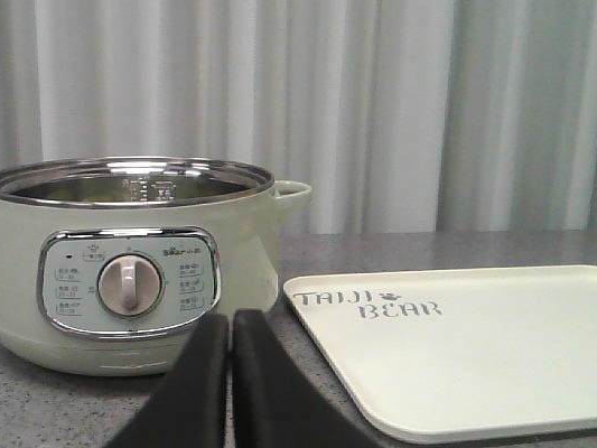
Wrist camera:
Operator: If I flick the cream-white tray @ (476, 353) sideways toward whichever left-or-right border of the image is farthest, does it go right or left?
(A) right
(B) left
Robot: B
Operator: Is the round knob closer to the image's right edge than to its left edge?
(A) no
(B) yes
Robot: A
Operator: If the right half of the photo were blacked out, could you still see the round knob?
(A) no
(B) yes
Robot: B
